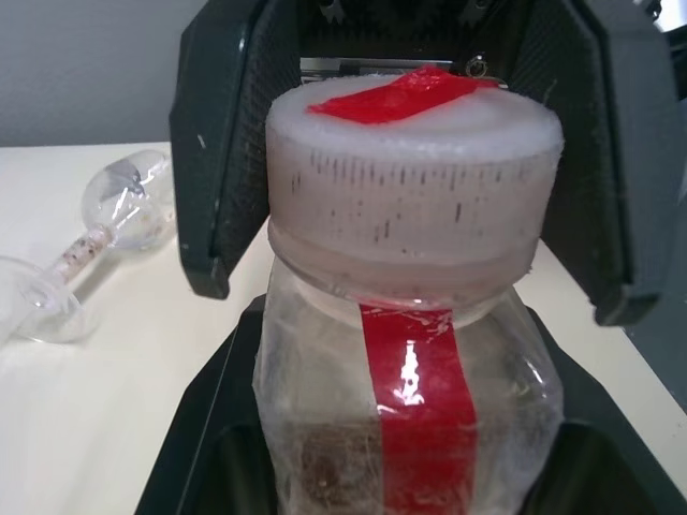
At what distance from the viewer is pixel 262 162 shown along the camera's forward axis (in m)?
0.062

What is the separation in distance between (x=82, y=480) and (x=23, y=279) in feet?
0.404

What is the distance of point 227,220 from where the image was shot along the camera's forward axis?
0.055m

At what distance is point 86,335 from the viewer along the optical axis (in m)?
0.272

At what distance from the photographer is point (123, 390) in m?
0.235

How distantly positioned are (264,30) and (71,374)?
258 millimetres

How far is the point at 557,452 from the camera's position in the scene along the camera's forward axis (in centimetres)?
6.0

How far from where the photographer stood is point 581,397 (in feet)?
0.207

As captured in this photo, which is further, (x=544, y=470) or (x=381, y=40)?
(x=381, y=40)

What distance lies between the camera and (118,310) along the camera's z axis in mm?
289

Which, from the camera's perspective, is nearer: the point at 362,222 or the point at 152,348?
the point at 362,222

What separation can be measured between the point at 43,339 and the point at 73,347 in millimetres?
22

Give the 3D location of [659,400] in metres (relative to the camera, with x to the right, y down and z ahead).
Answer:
(0.170, 0.076, 0.226)

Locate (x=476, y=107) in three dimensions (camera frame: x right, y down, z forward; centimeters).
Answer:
(1.9, -2.2, 6.1)

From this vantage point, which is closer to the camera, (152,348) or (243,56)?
(243,56)

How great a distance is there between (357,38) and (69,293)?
235 millimetres

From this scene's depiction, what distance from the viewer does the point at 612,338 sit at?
25.5cm

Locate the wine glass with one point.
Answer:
(97,240)
